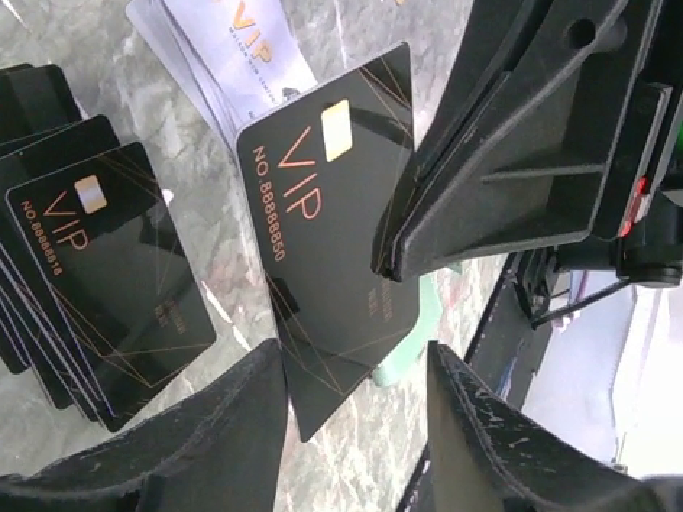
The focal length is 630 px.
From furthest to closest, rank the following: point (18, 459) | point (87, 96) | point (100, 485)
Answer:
1. point (87, 96)
2. point (18, 459)
3. point (100, 485)

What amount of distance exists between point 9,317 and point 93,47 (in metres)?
0.097

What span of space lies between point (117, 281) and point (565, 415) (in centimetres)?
59.8

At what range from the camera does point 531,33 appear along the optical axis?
17.6 centimetres

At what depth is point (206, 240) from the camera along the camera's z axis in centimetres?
26.6

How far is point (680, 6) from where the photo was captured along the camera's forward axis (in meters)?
0.182

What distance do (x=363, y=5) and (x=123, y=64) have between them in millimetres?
172

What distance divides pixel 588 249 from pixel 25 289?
0.512 m

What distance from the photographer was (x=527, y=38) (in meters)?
0.175

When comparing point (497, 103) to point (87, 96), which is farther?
point (87, 96)

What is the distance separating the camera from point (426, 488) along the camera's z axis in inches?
16.59

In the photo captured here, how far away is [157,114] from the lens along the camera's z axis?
0.808 feet

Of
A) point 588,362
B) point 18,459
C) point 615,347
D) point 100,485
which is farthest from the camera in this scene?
point 615,347

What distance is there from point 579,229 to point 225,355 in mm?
157

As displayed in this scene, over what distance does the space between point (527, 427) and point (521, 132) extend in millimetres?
107

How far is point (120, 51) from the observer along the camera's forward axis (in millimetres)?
234

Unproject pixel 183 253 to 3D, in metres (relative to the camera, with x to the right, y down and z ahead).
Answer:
(-0.061, -0.001, 0.248)

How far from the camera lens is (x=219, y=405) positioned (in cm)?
10.1

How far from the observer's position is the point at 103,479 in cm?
7.0

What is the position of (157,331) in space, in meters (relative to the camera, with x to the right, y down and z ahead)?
(-0.069, 0.029, 0.238)

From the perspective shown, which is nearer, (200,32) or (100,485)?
(100,485)

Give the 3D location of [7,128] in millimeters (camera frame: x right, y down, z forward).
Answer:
(-102, -39, 199)

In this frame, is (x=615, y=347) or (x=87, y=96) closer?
(x=87, y=96)
